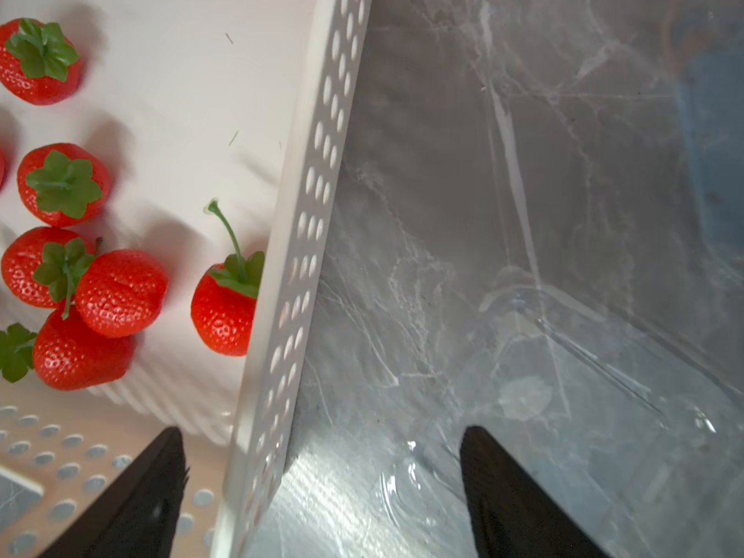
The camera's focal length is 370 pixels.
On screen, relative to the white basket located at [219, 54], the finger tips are lower.
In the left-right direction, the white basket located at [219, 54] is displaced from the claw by 6 centimeters to the left.
